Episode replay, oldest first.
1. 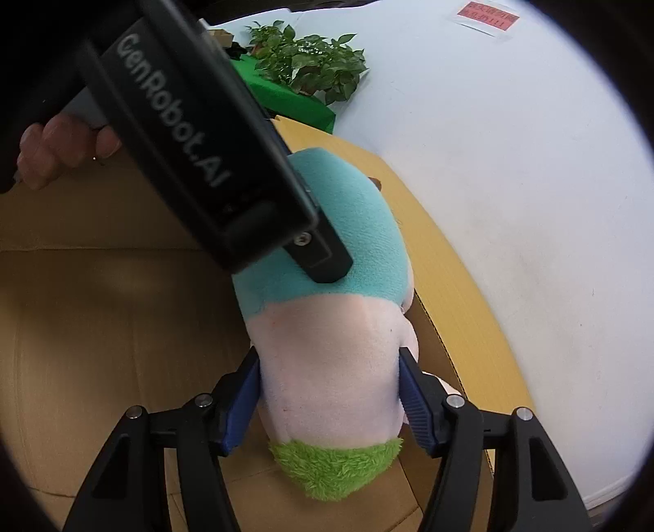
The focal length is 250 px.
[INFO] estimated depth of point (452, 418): 6.7 cm.
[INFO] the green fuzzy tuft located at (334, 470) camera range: 8.4 cm.
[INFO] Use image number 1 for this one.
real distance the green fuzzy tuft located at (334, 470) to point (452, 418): 5.4 cm.
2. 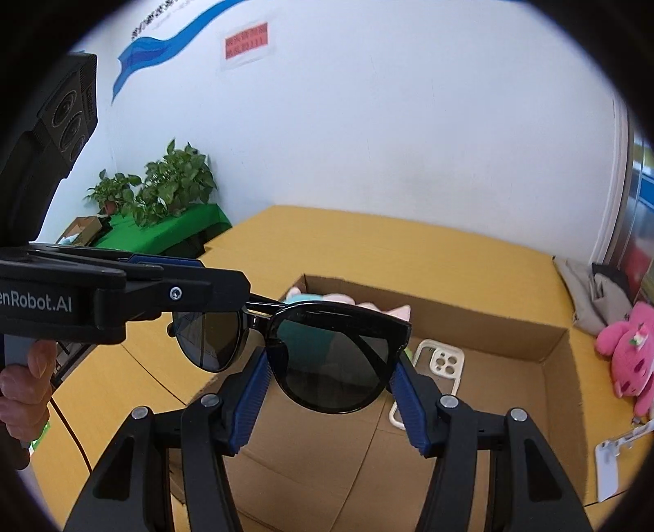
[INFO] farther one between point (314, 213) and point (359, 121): Point (314, 213).
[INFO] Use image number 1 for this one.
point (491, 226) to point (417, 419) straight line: 65.6 cm.
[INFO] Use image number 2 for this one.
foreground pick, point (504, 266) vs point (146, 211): Point (504, 266).
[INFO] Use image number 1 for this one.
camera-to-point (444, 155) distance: 64.1 cm.
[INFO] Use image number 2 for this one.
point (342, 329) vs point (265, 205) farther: Point (265, 205).
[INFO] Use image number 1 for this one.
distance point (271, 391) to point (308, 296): 4.3 cm.
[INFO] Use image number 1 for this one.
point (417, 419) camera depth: 8.0 cm.
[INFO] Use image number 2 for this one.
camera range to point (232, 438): 6.0 cm.
